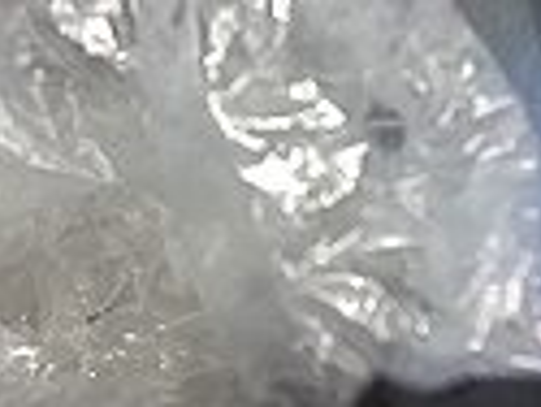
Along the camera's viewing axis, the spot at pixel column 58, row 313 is 7.1 inches out.
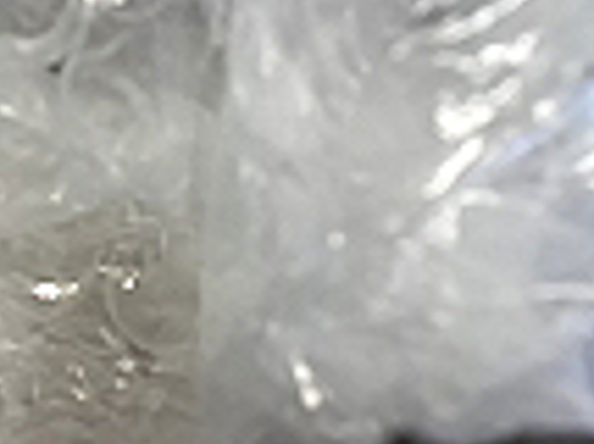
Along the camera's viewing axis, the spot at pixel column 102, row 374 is 7.1 inches out.
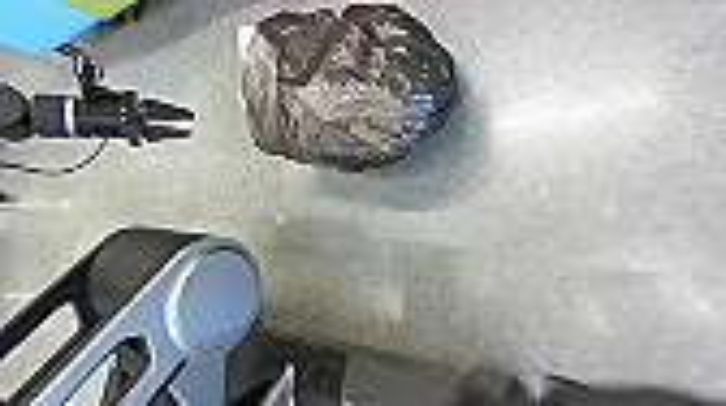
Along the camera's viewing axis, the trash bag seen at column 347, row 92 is 22.1 inches out.
